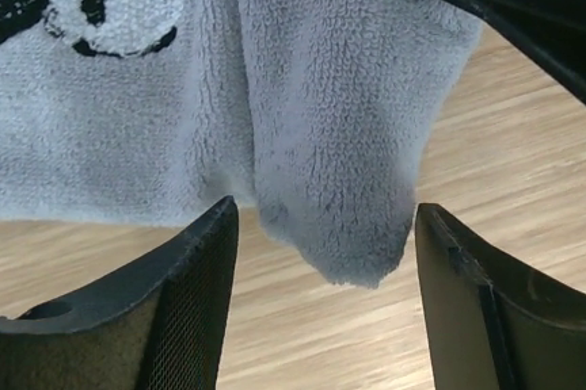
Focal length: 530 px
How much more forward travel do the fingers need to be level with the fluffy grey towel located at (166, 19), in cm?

3.3 cm.

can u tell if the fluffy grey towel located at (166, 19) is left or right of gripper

Left.

